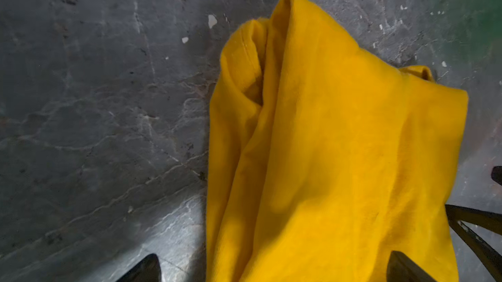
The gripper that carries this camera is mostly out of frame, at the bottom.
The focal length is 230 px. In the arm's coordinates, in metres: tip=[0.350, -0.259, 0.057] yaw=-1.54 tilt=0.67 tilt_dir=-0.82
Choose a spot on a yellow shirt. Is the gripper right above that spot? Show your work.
Yellow shirt: pixel (320, 156)
Going straight down, the gripper lands at: (257, 251)
Gap right in the image ≈ 0.032 m
Gap up in the image ≈ 0.041 m
Image right, in the arm's axes = (cos(yaw), sin(yaw)) = (cos(-1.54), sin(-1.54)) = (0.031, -1.000)
Image up, in the arm's axes = (-sin(yaw), cos(yaw)) = (1.000, 0.031)
Move = gap right × image right + gap up × image up = 0.032 × (0.031, -1.000) + 0.041 × (1.000, 0.031) = (0.042, -0.031) m
New position = tip + move = (0.350, -0.259) + (0.042, -0.031) = (0.392, -0.290) m
Length of the move = √(0.042² + (-0.031)²) = 0.052 m
Lined up (within 0.02 m)? 0.052 ≥ 0.02, so no
